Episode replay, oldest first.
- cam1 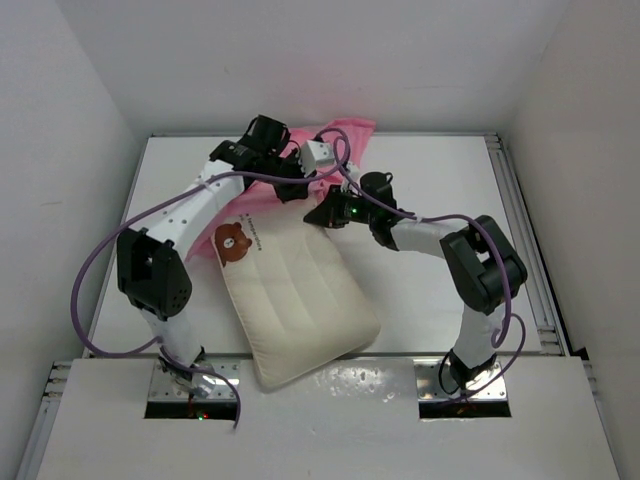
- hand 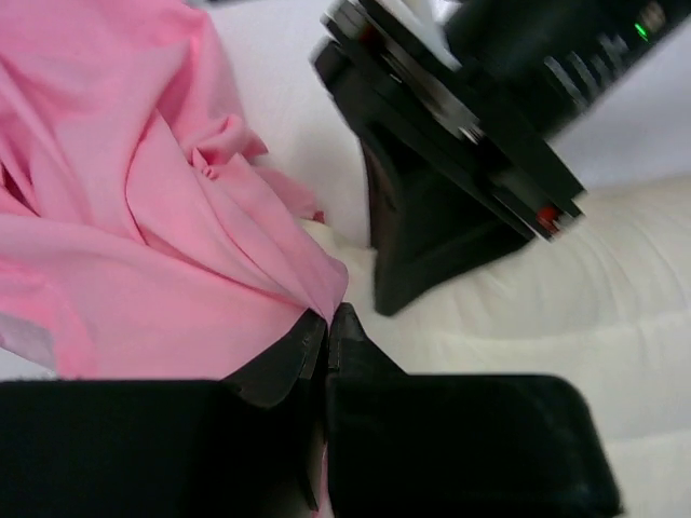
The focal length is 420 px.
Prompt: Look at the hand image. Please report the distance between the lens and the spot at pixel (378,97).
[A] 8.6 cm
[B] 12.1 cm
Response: [B]

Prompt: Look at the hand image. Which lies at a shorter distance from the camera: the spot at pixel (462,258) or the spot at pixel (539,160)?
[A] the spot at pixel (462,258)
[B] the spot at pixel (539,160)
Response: [B]

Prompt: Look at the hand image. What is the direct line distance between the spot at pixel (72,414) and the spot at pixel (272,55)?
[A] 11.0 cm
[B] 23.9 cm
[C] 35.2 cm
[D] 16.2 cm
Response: [C]

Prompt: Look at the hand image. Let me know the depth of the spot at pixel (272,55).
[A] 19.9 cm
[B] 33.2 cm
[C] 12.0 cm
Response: [B]

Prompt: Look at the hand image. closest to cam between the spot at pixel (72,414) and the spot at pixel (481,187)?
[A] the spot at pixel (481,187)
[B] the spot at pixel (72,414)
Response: [B]

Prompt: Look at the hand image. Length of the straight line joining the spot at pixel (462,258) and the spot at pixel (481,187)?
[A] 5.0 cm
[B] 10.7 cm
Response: [A]

